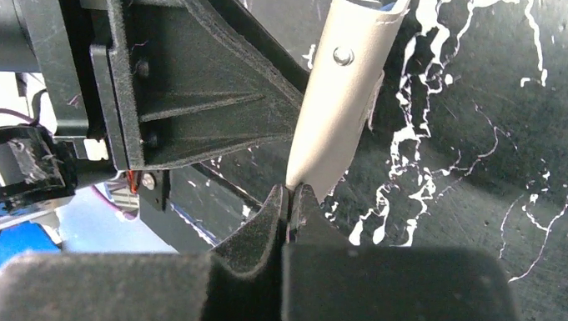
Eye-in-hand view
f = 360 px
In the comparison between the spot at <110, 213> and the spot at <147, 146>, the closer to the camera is the spot at <147, 146>.
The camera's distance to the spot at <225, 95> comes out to 14cm.
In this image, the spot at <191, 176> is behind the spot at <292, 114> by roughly 22cm.
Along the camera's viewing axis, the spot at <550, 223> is 17cm out.
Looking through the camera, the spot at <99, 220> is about 58cm away.
